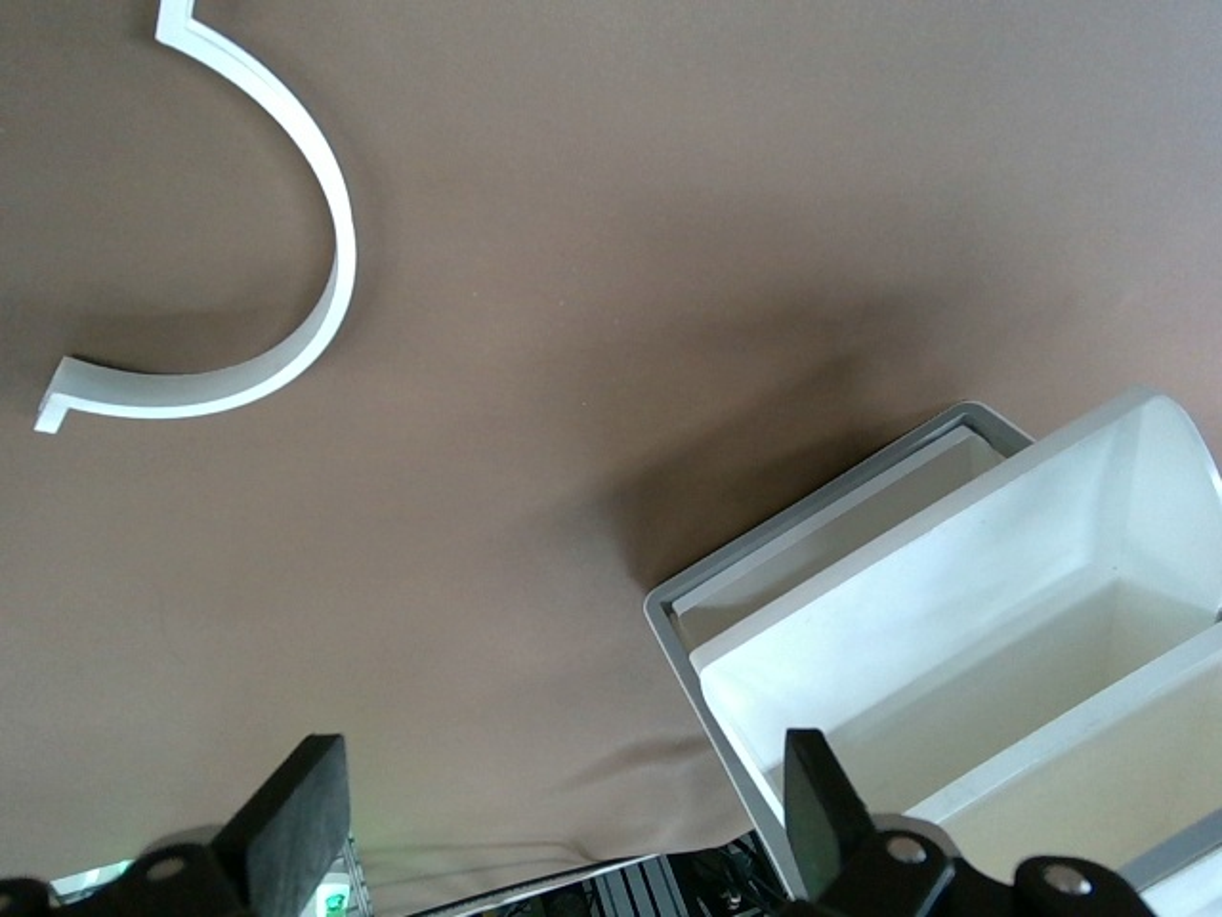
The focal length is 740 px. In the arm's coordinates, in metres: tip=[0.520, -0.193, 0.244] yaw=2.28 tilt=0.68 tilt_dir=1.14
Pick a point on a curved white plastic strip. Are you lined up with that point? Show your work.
Curved white plastic strip: at (83, 386)
Going straight down, the gripper lands at: (420, 282)
Error right in the picture ≈ -0.146 m
Error up in the picture ≈ -0.015 m
Picture right, in the arm's axes = (cos(yaw), sin(yaw)) = (cos(2.28), sin(2.28)) = (-0.651, 0.759)
Picture up, in the arm's axes = (-sin(yaw), cos(yaw)) = (-0.759, -0.651)
Move = error right × picture right + error up × picture up = -0.146 × (-0.651, 0.759) + (-0.015) × (-0.759, -0.651) = (0.106, -0.101) m
New position = tip + move = (0.520, -0.193) + (0.106, -0.101) = (0.626, -0.294) m
Length of the move = √(0.106² + (-0.101)²) = 0.146 m
Lined up (within 0.02 m)? 0.146 ≥ 0.02, so no
